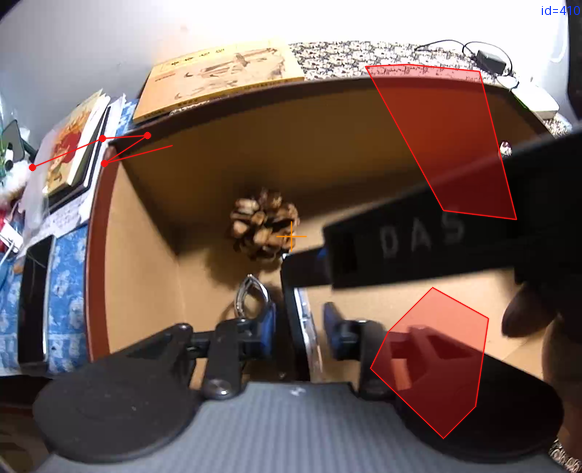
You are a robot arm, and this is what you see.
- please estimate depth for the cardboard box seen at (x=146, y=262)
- Looks like 14.3 cm.
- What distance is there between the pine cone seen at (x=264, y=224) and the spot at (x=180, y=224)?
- My estimate is 7.2 cm.
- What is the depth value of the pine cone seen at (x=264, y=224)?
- 18.2 cm or so.
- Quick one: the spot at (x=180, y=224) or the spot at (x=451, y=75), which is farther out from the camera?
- I'd go with the spot at (x=451, y=75).
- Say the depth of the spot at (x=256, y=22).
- 35.4 cm.
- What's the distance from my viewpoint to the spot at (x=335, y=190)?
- Close to 22.9 cm.
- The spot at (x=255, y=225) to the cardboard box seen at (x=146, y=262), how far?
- Estimated: 7.5 cm.
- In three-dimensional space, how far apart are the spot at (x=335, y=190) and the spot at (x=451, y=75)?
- Straight line: 37.3 cm.
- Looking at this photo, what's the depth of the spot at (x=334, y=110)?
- Looks like 15.8 cm.
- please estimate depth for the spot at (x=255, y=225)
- Maybe 17.9 cm.
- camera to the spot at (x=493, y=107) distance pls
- Estimated at 17.9 cm.
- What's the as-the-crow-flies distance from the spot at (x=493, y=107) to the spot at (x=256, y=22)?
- It's about 40.5 cm.
